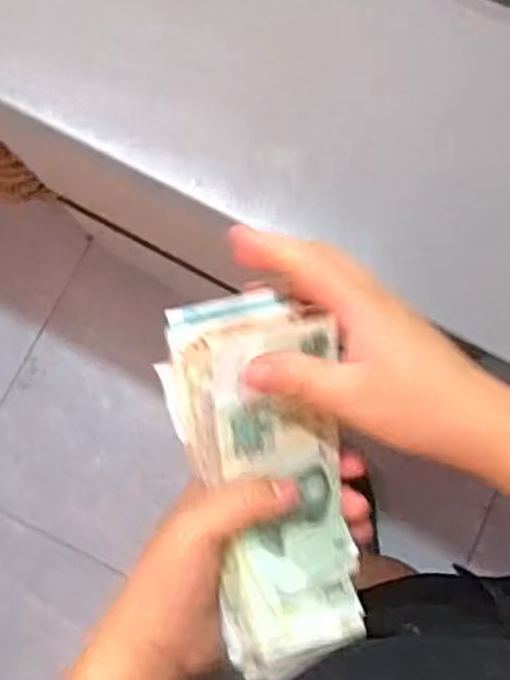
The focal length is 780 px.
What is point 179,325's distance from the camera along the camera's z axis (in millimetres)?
369

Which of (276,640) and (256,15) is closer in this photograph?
(276,640)

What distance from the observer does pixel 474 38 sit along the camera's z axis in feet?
1.644

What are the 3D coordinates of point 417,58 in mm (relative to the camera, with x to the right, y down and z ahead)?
(110, -191, 506)

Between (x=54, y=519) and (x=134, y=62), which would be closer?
(x=134, y=62)

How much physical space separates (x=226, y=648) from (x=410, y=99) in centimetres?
35.3

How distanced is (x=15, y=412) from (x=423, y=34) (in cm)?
94.5

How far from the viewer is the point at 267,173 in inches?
20.25

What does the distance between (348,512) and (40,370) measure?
93.6cm

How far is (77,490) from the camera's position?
126.0 centimetres

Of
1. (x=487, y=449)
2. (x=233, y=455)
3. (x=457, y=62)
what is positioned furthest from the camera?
(x=457, y=62)

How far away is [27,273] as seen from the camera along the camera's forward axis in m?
1.303

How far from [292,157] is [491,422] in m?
0.255

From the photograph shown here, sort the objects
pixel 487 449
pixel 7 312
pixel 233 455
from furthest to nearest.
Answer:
1. pixel 7 312
2. pixel 233 455
3. pixel 487 449

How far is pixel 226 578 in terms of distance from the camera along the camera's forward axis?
1.200ft

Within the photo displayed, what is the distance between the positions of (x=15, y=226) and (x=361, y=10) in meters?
0.882

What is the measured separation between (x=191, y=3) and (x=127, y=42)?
2.13 inches

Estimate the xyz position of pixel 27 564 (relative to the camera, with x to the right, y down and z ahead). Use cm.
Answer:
(-34.7, 34.2, 125.6)

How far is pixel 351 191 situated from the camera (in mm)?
512

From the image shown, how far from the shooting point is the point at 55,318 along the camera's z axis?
1240mm

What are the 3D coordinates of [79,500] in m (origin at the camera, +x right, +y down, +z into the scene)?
(-0.272, 0.246, 1.259)

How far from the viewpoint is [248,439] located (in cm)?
36.9

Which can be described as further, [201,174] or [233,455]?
[201,174]
